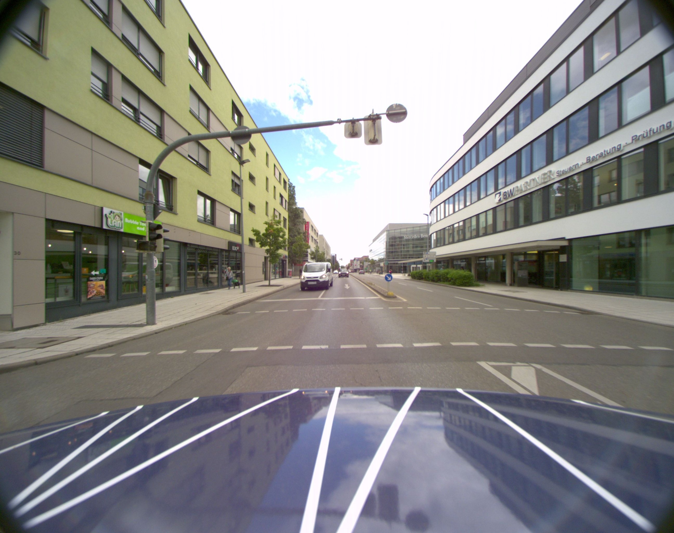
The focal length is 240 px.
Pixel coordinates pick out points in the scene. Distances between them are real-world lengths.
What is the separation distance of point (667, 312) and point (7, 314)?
20.3 metres

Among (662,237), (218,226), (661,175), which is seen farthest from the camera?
(662,237)

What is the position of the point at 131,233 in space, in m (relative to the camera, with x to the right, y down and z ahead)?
(-8.48, -1.47, 9.70)

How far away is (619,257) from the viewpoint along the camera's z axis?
30964 millimetres

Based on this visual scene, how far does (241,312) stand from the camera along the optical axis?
9533 mm

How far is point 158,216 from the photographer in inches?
272

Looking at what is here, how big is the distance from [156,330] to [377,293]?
1045 centimetres

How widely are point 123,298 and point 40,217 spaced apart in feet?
12.9

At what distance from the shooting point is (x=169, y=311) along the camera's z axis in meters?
9.43

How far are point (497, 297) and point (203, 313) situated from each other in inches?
594

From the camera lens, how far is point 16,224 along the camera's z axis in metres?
6.36

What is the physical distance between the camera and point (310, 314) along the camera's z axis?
334 inches

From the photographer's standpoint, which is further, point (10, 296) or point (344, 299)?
point (344, 299)

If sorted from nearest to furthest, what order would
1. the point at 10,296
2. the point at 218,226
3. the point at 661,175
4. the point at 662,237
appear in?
the point at 10,296
the point at 661,175
the point at 218,226
the point at 662,237

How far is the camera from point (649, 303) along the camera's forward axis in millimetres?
9888

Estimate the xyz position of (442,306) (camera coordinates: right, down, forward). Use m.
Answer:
(4.14, 1.48, 9.43)

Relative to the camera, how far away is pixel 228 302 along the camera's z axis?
1129cm

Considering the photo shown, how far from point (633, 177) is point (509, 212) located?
31.0ft

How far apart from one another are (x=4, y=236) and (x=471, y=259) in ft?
116

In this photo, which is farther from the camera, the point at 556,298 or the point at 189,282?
the point at 189,282

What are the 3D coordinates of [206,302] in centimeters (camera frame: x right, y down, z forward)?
(-636, 160, 1137)

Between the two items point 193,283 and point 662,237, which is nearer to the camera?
point 193,283

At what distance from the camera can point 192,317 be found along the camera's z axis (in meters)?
8.43
